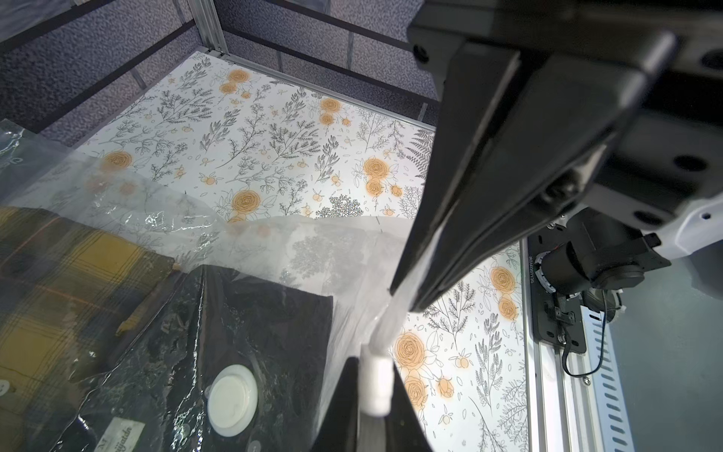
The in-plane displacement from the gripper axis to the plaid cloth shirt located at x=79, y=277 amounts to 282 mm to the left and 68 mm down.
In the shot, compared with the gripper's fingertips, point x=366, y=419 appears lower.
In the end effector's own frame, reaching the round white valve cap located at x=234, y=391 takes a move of 121 mm to the left, 149 mm down and 83 mm forward.
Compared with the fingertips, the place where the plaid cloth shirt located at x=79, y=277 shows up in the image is higher.
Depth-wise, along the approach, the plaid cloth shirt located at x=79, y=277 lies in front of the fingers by 139 mm.
